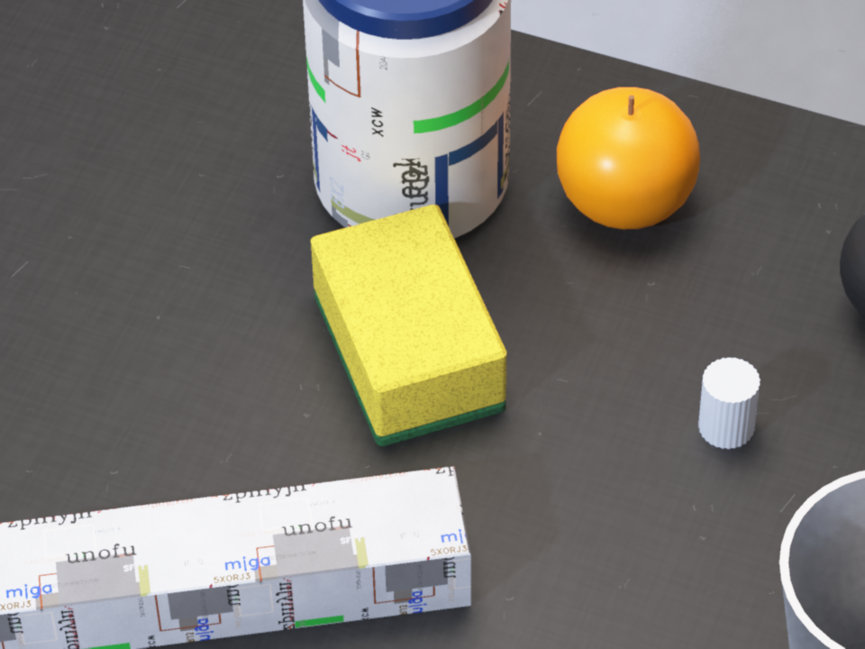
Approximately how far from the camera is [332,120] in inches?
51.72

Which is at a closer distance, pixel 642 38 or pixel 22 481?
pixel 22 481

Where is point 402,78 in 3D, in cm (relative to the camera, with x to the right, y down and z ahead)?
(-1.2, -10.0, 127.3)

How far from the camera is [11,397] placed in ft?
4.308

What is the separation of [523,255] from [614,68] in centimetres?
12.0

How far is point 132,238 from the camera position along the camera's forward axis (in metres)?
1.368

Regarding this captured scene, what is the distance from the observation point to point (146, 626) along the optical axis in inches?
48.09

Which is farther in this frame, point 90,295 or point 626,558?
point 90,295

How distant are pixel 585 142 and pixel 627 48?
41.68 inches

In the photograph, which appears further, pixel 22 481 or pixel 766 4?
pixel 766 4

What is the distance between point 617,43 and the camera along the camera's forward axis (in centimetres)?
238.3

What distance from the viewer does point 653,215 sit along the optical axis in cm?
134.1

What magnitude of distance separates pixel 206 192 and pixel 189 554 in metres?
0.224

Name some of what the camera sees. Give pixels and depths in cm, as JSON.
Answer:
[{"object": "sponge", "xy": [409, 324], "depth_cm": 128.4}]

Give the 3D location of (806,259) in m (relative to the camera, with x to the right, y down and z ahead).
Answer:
(0.163, -0.028, 1.356)

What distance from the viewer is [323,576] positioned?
3.979 feet

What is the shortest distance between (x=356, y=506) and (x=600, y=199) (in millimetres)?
192

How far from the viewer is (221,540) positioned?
1220 millimetres
